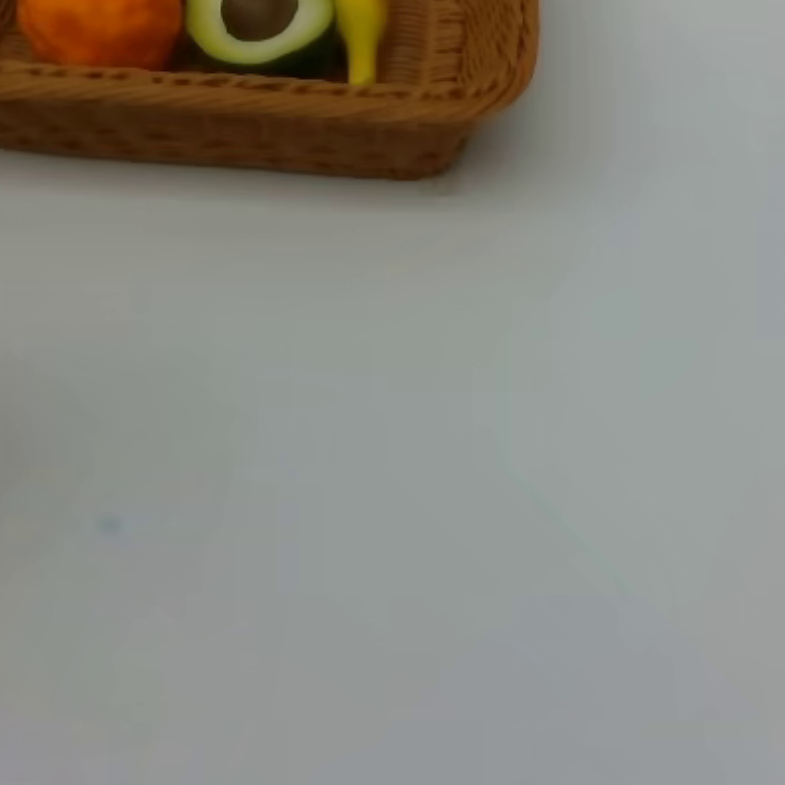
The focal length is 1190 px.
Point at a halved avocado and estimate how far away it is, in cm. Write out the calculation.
Position in the image: (259, 18)
Opposite edges: (185, 19), (334, 19)
Size in the image = 334 - 185 = 149 px
Physical size ≈ 7.3 cm
Depth = focal length * physical size / size in the image = 1190 * 7.3 / 149 = 58.3 cm
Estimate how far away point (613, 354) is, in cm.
49.0
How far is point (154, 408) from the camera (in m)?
0.471
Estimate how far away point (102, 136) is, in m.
0.545
